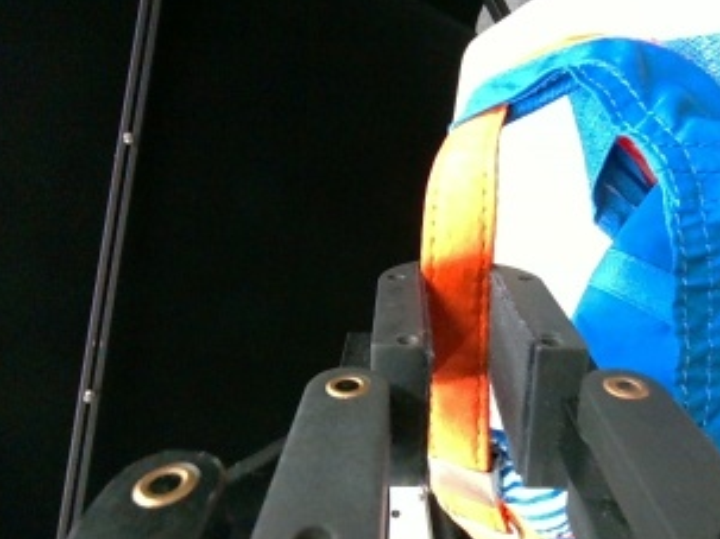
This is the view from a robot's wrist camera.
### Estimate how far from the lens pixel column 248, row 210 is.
123.7cm

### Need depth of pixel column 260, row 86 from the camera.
124.4cm

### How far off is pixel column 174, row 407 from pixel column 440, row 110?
101.8cm

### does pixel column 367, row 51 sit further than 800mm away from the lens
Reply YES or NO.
YES

